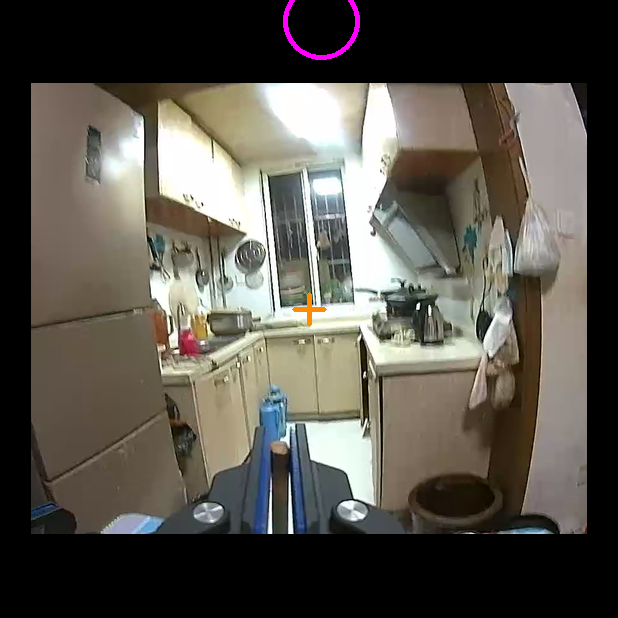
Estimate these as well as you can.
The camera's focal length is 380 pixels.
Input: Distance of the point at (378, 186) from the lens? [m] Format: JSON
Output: {"value_m": 2.29}
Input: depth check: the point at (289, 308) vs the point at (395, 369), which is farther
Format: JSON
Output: {"value": "point at (289, 308)"}
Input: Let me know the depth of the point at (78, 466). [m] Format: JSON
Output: {"value_m": 0.76}
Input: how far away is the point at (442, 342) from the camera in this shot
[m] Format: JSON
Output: {"value_m": 1.88}
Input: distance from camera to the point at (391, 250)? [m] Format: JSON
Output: {"value_m": 3.37}
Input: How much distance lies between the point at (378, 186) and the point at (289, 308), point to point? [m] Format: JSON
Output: {"value_m": 1.66}
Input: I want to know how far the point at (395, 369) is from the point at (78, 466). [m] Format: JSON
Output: {"value_m": 1.22}
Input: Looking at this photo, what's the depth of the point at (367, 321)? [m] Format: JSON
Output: {"value_m": 3.02}
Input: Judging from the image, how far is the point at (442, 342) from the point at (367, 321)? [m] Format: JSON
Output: {"value_m": 1.16}
